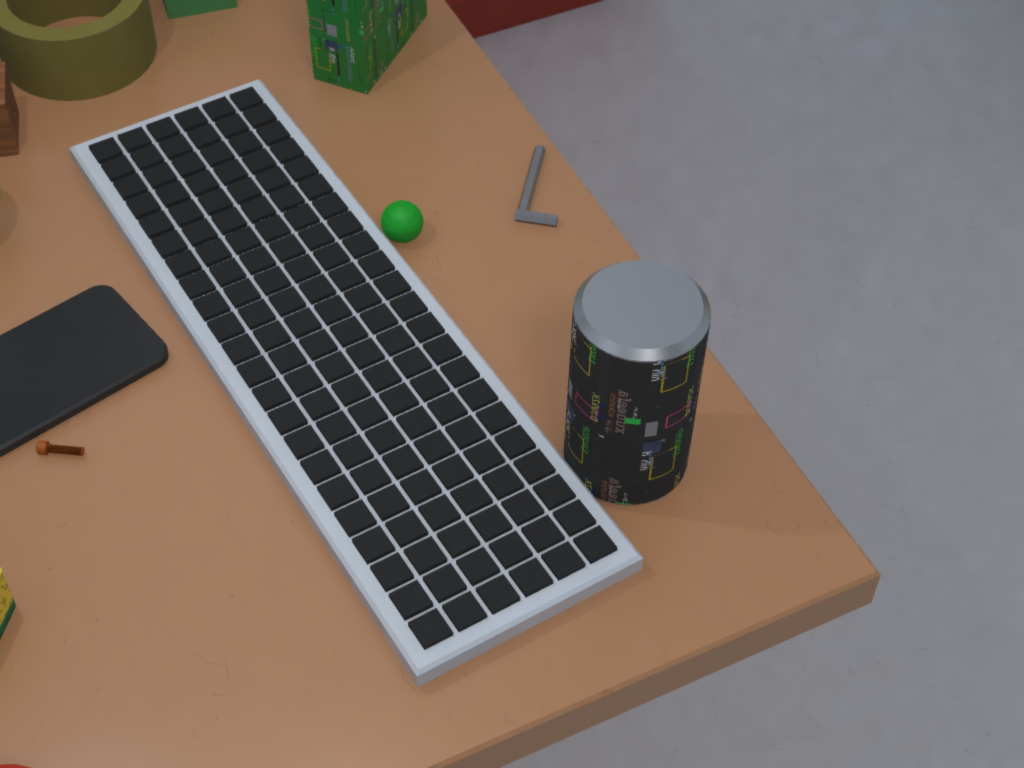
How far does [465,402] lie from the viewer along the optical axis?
0.88 m

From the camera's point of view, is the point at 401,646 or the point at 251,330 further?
the point at 251,330

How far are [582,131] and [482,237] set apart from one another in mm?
1326

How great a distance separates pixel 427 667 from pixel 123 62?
488 mm

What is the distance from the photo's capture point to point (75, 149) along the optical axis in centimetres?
100.1

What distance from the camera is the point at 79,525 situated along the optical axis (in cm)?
83.6

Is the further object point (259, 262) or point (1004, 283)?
point (1004, 283)

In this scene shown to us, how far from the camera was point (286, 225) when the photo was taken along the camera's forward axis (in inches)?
37.67

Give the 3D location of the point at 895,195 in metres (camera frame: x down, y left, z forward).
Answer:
(-0.254, -0.518, 2.197)

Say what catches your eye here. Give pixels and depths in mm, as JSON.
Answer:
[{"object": "keyboard", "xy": [355, 381], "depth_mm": 880}, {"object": "bolt", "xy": [58, 449], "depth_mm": 861}]

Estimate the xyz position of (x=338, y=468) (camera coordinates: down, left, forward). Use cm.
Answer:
(4.4, 9.0, 84.2)

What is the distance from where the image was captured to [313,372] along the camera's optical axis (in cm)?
88.4

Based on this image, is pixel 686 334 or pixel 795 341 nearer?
pixel 686 334

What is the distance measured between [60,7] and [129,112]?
112mm

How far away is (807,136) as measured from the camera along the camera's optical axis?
2.27 m

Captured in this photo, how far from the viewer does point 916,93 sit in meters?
2.34

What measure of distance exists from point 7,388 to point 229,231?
159 mm

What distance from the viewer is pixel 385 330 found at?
90.8 centimetres
